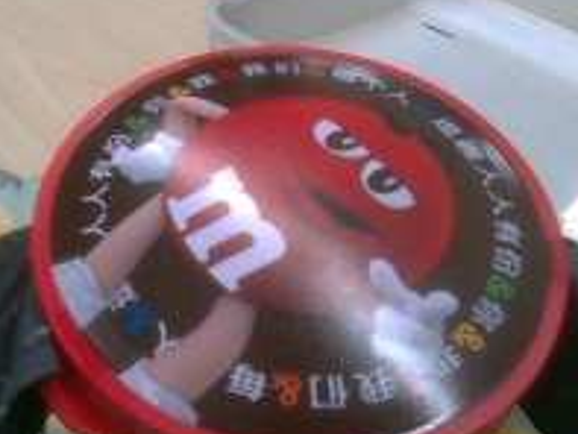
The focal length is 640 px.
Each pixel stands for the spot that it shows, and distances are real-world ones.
how far the spot at pixel (506, 1) from the spot at pixel (479, 315)
=> around 13.5 in
Is the camera closer to the spot at pixel (479, 315) than to the spot at pixel (506, 1)?
=> yep
need distance the spot at pixel (286, 171) to the spot at pixel (335, 133)
=> around 0.4 in
Going by depth from the camera, is the spot at pixel (286, 171) the nearer one relative to the spot at pixel (92, 16)?
=> yep
Can you measure the spot at pixel (198, 321) to the spot at pixel (570, 409)?
=> around 2.0 in
